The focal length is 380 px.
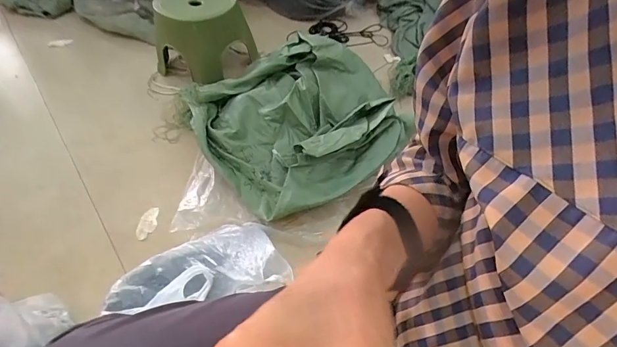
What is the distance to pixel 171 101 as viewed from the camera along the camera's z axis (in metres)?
1.13

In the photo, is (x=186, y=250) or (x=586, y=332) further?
(x=186, y=250)

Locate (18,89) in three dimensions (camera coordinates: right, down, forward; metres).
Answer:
(-0.907, -0.262, 1.175)

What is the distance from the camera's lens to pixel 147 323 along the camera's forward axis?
331mm

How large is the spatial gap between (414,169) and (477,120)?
0.10 m

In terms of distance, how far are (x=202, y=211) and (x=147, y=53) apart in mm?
709

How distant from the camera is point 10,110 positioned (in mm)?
1113

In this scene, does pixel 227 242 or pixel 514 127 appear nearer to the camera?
pixel 514 127

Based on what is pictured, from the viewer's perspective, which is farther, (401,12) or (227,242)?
(401,12)

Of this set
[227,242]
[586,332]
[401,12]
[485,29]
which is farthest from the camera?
[401,12]

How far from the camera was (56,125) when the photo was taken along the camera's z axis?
113.7cm

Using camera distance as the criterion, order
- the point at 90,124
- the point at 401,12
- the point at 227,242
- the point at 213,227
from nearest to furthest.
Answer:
the point at 227,242, the point at 213,227, the point at 90,124, the point at 401,12

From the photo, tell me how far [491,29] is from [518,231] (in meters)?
0.10

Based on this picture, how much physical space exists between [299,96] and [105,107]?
0.66 meters

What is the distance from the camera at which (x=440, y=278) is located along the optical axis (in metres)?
0.29

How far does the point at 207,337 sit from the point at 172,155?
0.81 m

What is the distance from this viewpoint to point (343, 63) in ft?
3.47

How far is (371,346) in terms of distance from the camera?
0.14m

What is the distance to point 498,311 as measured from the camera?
0.22 meters

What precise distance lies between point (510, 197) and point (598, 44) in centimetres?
8.0

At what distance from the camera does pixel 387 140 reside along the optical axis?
968mm

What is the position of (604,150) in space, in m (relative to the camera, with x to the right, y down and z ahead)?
(0.138, -0.011, 0.175)

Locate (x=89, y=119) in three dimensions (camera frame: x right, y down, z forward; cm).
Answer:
(-67.6, -16.6, 116.1)
